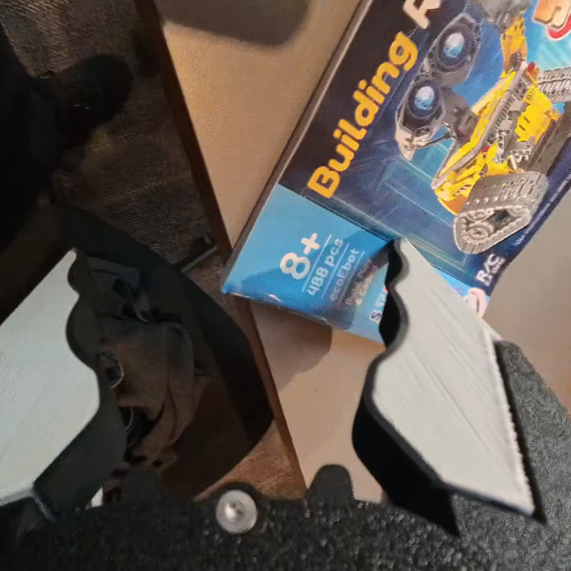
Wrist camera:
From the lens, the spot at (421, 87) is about 5 inches away.
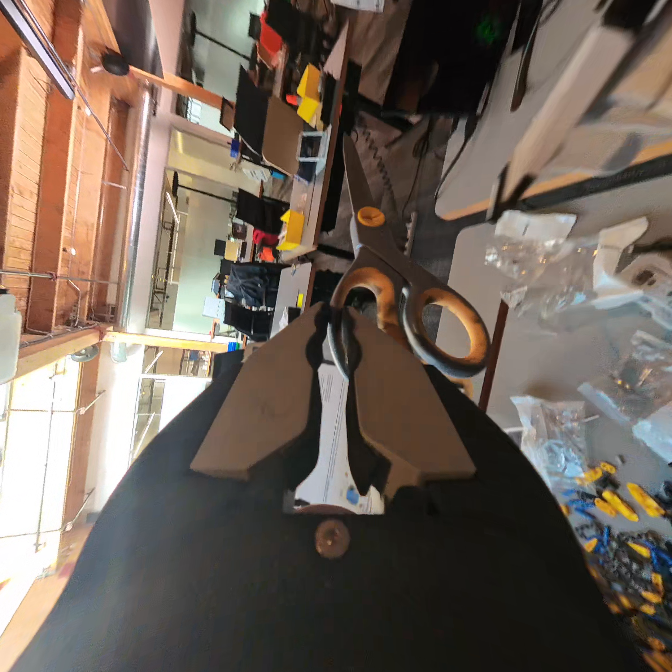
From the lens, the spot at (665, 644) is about 13 inches away.
